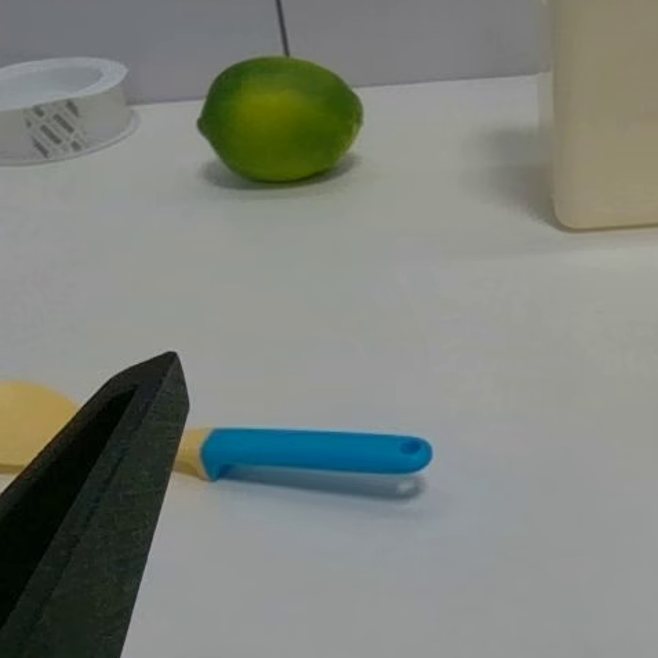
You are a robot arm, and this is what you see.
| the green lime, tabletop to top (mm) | 58 |
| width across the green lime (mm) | 76 |
